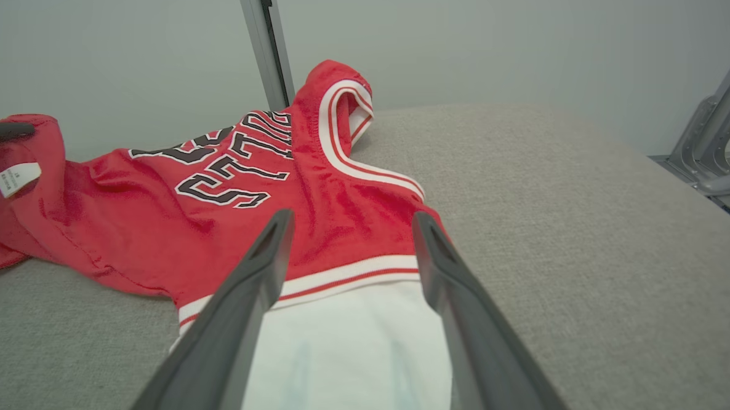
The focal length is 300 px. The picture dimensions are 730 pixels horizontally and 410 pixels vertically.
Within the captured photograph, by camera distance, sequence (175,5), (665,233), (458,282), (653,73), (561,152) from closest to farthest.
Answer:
(458,282), (665,233), (561,152), (175,5), (653,73)

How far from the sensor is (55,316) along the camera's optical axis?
175mm

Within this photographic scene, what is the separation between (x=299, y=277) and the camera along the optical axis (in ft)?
0.600

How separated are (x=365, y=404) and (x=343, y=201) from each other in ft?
0.410

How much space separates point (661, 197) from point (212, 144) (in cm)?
39.6

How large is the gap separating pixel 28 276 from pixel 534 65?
32.20 inches

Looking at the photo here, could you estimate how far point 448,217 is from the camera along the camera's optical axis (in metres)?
0.226

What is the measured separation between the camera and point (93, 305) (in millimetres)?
180

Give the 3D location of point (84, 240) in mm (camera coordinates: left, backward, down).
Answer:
(195, -198, 24)

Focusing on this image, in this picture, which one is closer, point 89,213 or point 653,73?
point 89,213

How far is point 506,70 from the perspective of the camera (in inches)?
25.22

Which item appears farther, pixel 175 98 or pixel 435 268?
pixel 175 98

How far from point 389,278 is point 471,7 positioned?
0.599 metres

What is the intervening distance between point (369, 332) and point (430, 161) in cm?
17.7

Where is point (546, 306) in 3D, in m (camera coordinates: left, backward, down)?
(-0.102, -0.171, 0.057)

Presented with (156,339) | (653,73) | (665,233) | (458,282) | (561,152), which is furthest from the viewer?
(653,73)

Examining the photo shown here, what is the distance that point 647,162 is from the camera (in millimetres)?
285

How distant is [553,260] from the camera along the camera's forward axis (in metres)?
0.194

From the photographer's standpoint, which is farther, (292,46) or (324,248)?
(292,46)

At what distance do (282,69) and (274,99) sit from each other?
0.234 feet

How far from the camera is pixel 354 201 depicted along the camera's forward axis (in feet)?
0.701

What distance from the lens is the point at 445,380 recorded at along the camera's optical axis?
145mm

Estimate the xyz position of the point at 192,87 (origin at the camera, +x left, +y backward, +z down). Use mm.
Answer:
(371, -631, -254)
